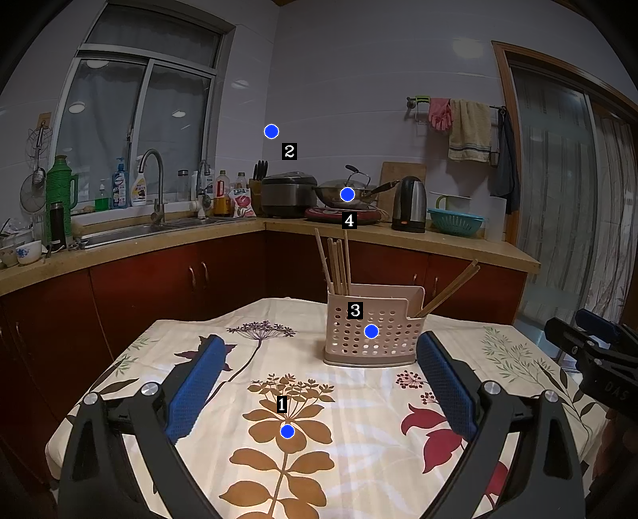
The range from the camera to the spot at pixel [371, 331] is 41.5 cm.
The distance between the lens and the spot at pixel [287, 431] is 28.4 cm.
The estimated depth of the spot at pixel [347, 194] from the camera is 108.0 cm.
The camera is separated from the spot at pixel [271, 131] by 162.5 cm.
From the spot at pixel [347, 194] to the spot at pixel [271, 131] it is 101.7 cm.
